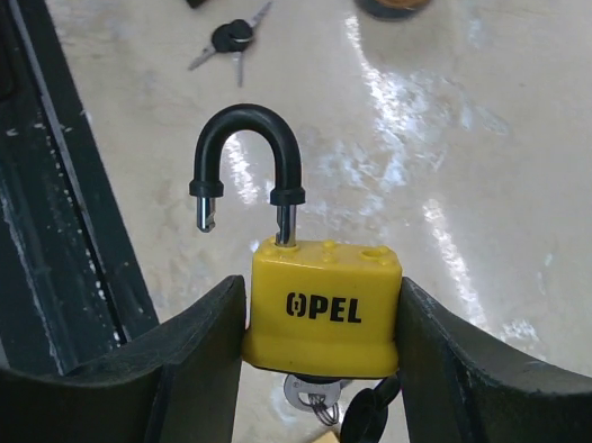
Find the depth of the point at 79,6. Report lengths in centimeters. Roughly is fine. Somewhere near 44 centimeters.
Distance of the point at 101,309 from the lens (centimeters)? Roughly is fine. Roughly 41 centimeters from the viewpoint.
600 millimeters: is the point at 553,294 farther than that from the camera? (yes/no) no
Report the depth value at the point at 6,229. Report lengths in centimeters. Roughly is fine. 43 centimeters or so.
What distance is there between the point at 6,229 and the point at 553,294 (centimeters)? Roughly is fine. 48 centimeters or so.
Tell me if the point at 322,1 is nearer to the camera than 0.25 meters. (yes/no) no
